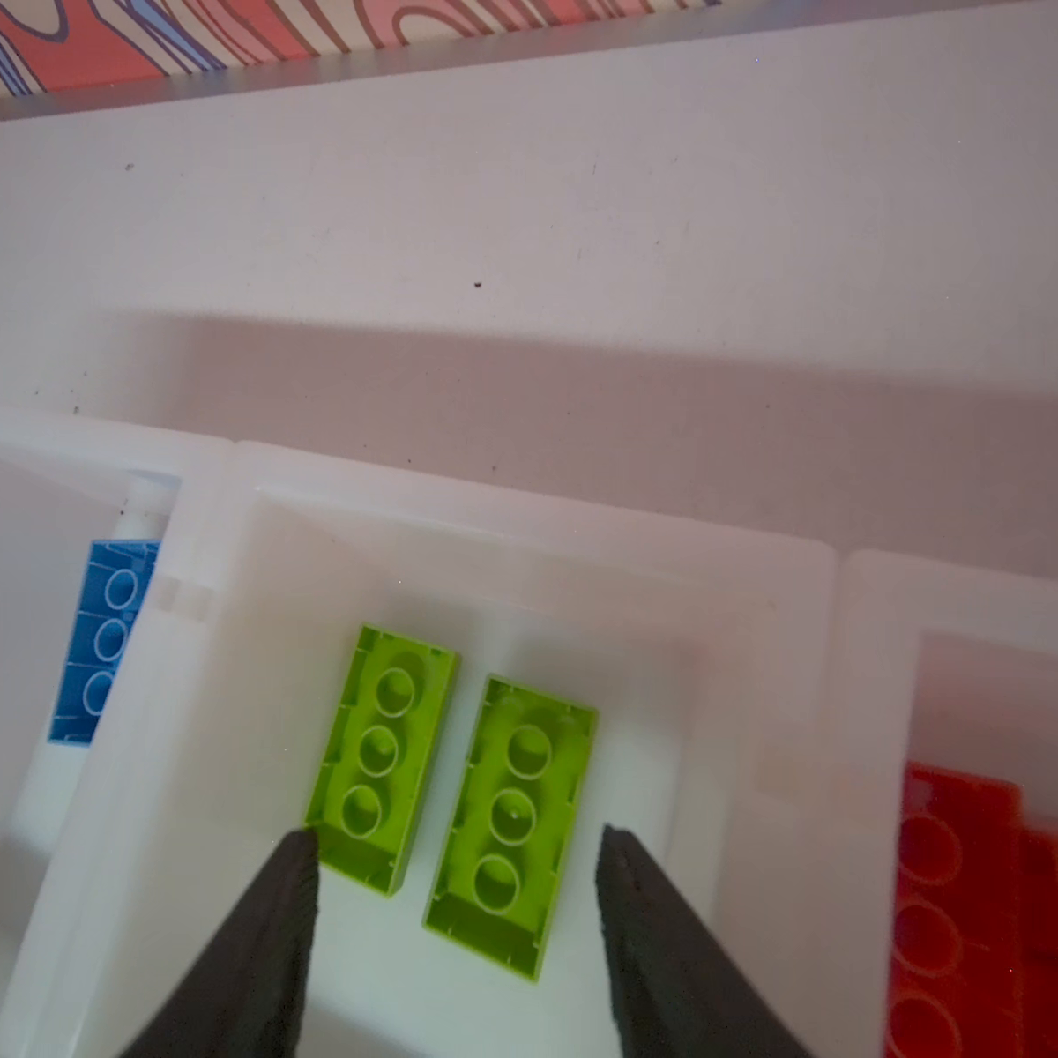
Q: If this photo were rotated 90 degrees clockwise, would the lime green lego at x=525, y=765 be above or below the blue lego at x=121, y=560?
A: Below.
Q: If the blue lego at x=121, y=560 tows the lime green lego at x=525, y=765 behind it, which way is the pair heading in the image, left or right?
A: Left.
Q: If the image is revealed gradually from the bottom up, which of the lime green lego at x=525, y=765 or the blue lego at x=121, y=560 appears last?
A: The blue lego.
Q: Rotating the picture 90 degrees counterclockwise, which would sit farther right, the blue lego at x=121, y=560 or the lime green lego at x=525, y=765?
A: The lime green lego.
